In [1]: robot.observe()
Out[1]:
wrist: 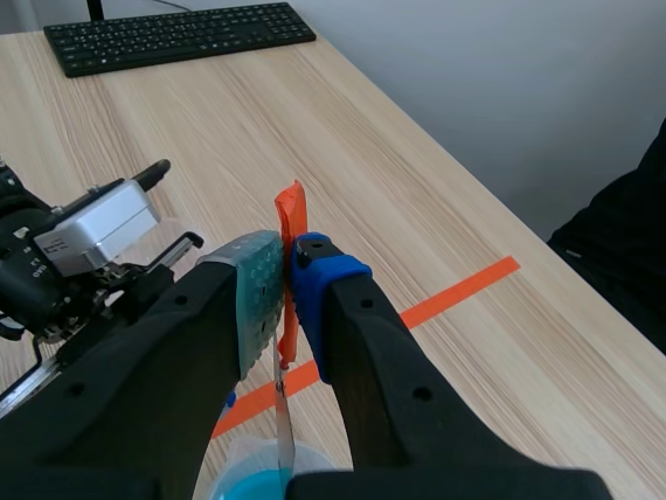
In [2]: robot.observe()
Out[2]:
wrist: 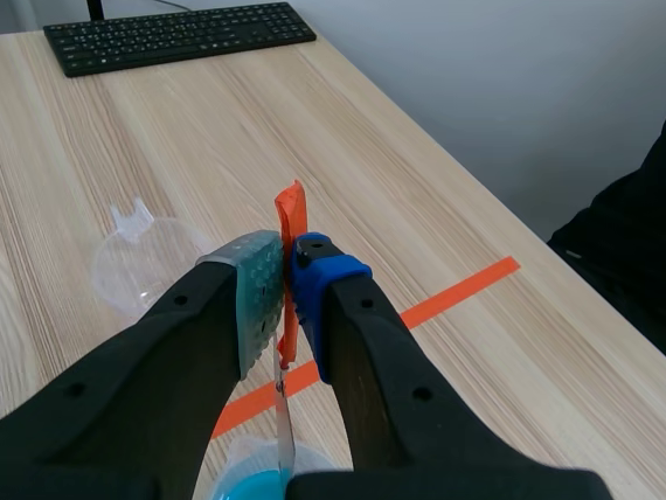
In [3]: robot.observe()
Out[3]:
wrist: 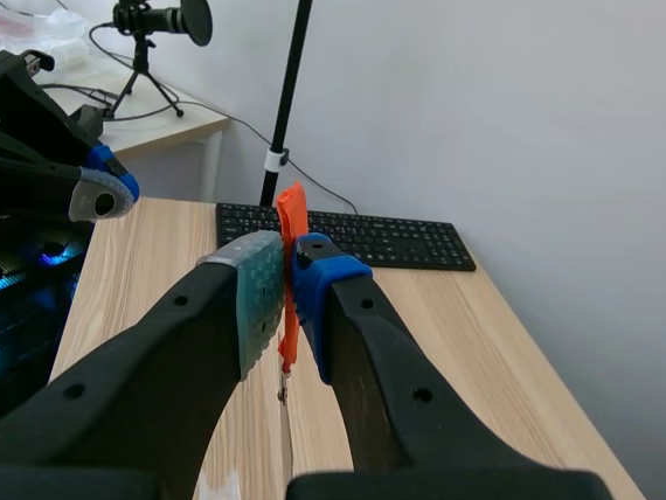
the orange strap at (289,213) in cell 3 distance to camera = 12 centimeters
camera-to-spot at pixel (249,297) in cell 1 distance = 11 centimeters
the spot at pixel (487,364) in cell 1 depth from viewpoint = 46 centimeters
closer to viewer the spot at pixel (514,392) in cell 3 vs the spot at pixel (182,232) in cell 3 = the spot at pixel (514,392) in cell 3
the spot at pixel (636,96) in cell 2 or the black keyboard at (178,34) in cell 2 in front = the black keyboard at (178,34) in cell 2
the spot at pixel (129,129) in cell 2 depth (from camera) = 58 centimeters
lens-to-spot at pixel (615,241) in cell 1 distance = 77 centimeters
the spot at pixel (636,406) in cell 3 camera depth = 81 centimeters
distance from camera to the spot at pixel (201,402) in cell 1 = 9 centimeters
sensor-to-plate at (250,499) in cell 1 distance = 33 centimeters
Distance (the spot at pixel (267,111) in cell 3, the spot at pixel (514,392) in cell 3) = 66 centimeters
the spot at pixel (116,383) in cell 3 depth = 6 centimeters
